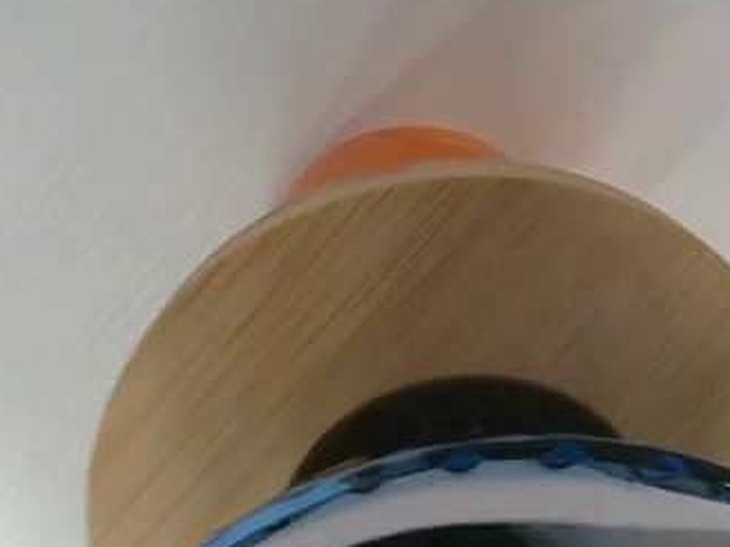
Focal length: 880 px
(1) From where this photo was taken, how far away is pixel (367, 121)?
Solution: roughly 26.2 centimeters
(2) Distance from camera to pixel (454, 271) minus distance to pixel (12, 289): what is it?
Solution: roughly -14.8 centimeters
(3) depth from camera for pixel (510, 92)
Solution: roughly 25.9 centimeters
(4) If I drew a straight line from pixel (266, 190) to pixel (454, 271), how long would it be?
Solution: roughly 14.8 centimeters
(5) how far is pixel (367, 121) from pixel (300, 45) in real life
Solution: roughly 2.8 centimeters
